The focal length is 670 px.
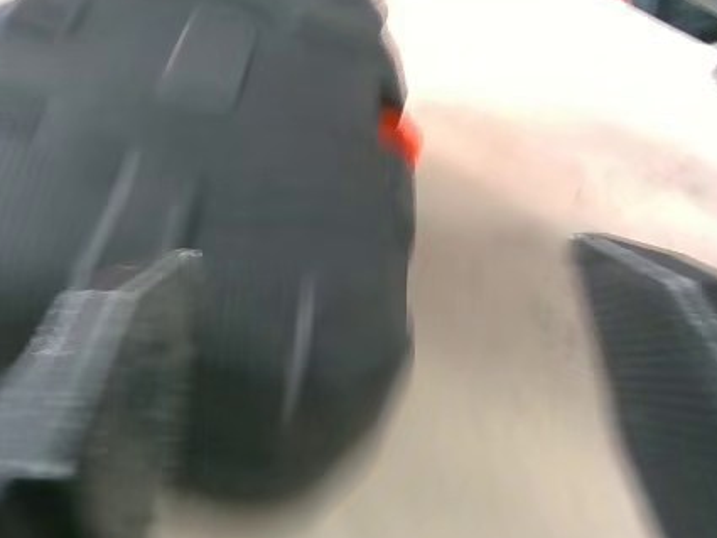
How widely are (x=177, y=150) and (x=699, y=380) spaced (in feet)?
0.411

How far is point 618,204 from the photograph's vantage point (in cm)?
36.2

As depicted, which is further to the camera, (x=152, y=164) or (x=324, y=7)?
(x=324, y=7)

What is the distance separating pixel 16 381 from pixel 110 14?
6.52 inches

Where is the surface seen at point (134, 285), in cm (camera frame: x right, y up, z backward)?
(-2.7, -0.2, -8.0)

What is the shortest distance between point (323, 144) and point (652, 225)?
240 mm

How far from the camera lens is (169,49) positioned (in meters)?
0.190

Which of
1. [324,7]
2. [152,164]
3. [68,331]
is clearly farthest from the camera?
[324,7]

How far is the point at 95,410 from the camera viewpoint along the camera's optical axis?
0.061m

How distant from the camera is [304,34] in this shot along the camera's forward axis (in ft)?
0.728

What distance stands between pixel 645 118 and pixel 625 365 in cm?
43.8

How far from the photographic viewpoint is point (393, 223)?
0.588ft

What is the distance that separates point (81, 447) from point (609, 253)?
2.84 inches

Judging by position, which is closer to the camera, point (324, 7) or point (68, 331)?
point (68, 331)

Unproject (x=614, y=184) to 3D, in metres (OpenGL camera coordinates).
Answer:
(0.144, 0.048, -0.380)

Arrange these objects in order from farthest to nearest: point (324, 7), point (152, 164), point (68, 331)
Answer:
point (324, 7) > point (152, 164) > point (68, 331)

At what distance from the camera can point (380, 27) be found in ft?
0.803

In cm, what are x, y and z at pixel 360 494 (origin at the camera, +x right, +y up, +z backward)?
(0.0, -6.0, -18.0)

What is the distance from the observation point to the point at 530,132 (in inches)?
15.46

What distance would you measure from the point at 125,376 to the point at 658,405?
0.196ft

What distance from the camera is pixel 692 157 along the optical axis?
0.450 metres

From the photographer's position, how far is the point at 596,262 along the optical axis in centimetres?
9.9
